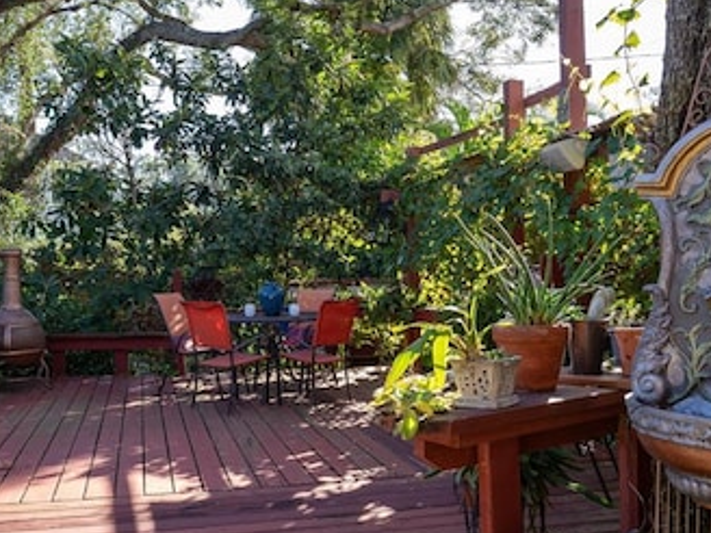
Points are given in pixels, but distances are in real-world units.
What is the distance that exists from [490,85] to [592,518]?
38.7ft

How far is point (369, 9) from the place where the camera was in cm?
995

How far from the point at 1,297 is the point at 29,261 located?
1.21m

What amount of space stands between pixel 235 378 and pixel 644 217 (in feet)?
10.5

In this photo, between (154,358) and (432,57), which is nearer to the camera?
(154,358)

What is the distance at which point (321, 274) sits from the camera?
7462 mm

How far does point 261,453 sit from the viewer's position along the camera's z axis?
4290 millimetres

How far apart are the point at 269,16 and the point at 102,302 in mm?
3393

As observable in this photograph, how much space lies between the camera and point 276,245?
23.9 feet

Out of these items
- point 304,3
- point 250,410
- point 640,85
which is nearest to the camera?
point 640,85

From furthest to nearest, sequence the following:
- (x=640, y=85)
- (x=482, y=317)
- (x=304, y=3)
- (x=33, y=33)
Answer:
(x=33, y=33) → (x=304, y=3) → (x=482, y=317) → (x=640, y=85)

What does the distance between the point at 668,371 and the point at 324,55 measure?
631 cm

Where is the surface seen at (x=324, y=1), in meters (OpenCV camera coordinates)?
(-0.39, -3.16, 9.74)

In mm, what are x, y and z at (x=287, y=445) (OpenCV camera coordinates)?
(-383, 991, 4491)

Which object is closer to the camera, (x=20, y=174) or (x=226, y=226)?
(x=226, y=226)

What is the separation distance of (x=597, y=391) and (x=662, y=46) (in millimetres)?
980

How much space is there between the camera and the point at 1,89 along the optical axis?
47.3ft

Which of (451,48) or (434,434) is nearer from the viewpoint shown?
(434,434)

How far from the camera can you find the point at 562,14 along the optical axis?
17.7ft

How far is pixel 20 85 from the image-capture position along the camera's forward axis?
13.9 meters

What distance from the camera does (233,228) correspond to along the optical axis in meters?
7.23

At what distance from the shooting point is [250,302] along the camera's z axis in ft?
22.7

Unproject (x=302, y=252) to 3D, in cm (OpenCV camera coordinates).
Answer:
(-49, -13, 734)
